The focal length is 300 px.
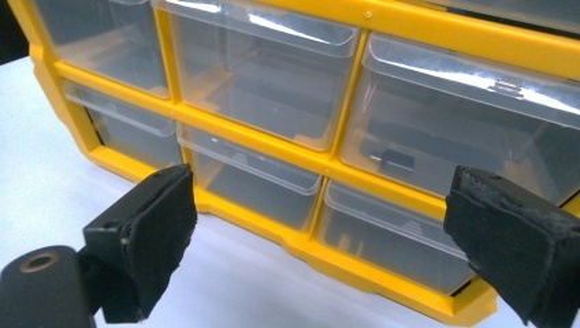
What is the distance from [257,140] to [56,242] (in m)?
0.209

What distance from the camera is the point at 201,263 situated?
0.256m

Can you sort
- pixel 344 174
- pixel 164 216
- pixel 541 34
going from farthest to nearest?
pixel 344 174 → pixel 541 34 → pixel 164 216

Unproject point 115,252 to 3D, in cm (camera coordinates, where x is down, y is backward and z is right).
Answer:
(1.8, -6.1, -3.6)

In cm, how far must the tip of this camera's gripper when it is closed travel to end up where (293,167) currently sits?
9.0

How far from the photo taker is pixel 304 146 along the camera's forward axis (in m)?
0.195

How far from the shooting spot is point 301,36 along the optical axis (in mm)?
141

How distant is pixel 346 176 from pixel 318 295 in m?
0.117

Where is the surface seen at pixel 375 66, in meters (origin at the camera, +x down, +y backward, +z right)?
(-0.044, -0.134, 0.039)

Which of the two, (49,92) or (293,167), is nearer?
(293,167)

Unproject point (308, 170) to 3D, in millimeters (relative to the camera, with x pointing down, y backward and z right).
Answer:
(4, -198, 13)

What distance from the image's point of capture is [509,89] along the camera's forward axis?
117mm

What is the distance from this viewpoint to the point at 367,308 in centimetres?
24.2

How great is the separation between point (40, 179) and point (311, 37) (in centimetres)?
32.2

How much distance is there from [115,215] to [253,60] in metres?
0.129

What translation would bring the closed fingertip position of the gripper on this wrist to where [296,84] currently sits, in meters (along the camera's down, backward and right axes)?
(-0.052, -0.057, -0.005)

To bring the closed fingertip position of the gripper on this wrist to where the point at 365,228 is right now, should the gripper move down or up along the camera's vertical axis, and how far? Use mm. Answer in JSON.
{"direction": "down", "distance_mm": 41}

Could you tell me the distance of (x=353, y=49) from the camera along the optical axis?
0.139 m

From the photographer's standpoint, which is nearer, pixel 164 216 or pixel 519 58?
pixel 164 216

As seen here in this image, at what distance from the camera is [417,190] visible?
17.8cm

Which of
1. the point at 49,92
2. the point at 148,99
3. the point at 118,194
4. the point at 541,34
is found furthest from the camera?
the point at 118,194

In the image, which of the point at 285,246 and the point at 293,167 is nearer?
the point at 293,167

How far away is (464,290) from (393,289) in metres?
0.050

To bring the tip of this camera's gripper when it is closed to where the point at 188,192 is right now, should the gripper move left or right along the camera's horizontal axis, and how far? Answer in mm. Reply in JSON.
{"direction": "left", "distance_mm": 39}

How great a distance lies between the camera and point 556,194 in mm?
146

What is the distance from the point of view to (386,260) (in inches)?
9.07

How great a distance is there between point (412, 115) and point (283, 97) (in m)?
0.073
